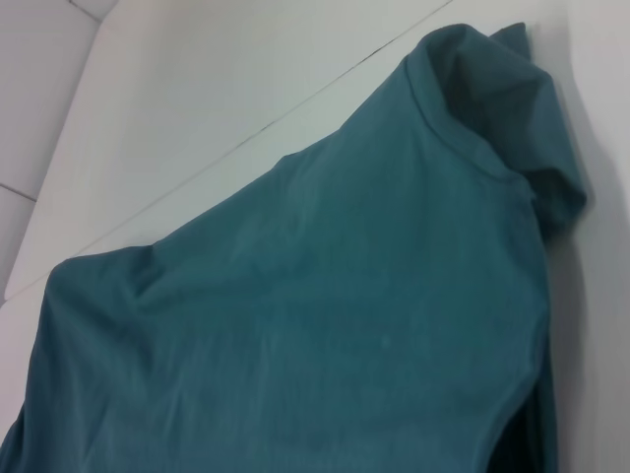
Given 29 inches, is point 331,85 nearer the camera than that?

Yes.

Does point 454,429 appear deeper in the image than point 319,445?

No.

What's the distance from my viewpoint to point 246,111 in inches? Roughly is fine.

21 inches.

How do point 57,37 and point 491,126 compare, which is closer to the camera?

Point 491,126.

